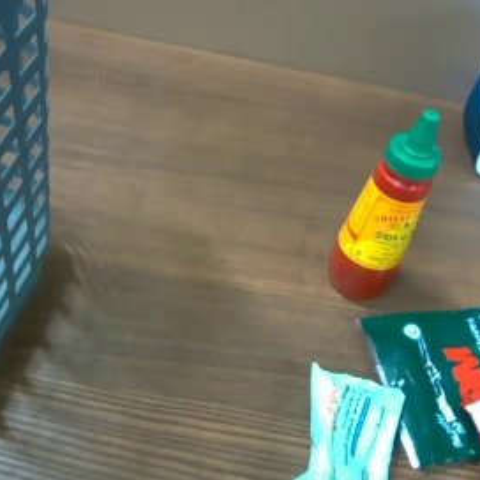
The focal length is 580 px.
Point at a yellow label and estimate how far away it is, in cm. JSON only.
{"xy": [378, 228], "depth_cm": 46.2}
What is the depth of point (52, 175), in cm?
55.5
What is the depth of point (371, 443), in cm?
41.8
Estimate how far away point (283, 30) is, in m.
0.709
